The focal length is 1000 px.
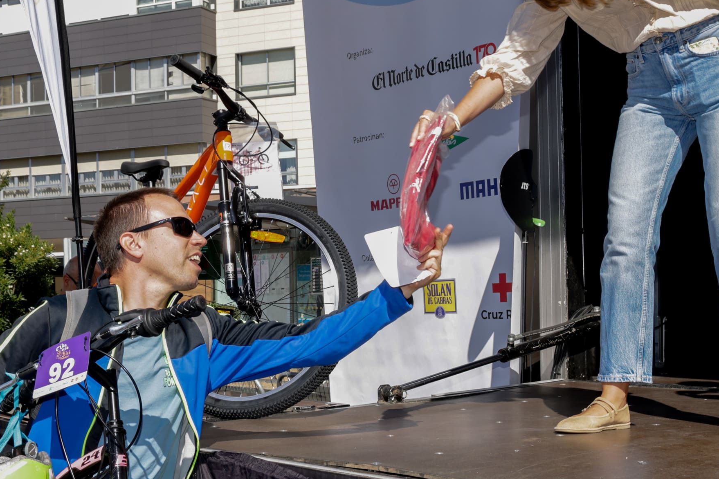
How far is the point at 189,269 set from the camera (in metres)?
2.79

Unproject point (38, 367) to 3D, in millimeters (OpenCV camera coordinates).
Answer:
(-771, 309, 2353)

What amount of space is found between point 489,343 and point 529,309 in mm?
237

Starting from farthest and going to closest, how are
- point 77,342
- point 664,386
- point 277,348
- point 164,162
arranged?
point 164,162 > point 664,386 > point 277,348 > point 77,342

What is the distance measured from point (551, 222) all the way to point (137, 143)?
85.8ft

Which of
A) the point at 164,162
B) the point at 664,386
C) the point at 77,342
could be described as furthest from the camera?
the point at 164,162

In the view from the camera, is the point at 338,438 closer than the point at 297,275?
Yes

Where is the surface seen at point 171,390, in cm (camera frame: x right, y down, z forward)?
(-50, 40, 262)

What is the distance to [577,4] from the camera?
9.81 ft

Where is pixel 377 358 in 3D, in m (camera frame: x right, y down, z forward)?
(0.09, 0.61, 5.05)

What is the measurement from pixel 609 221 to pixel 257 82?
25.8 m

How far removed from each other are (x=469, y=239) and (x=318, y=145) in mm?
1397

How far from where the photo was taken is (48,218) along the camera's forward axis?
101 ft

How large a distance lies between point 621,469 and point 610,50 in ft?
9.07

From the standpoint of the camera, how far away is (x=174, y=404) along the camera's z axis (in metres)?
2.63

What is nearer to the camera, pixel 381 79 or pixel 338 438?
pixel 338 438

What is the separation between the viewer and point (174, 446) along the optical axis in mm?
2656

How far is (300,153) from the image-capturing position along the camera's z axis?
89.0ft

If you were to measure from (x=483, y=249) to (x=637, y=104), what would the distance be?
159 centimetres

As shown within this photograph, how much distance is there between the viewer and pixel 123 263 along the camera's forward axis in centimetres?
281

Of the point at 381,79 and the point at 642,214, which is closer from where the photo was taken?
the point at 642,214

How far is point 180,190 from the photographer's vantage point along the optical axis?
464 centimetres

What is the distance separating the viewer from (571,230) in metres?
4.41
